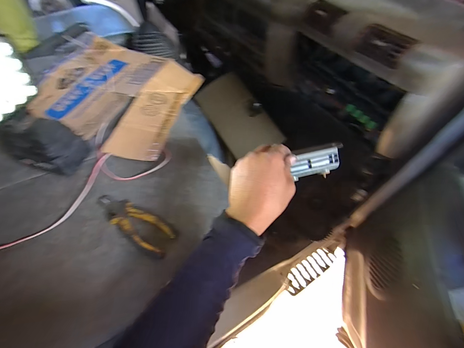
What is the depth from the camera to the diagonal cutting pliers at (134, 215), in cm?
37.1
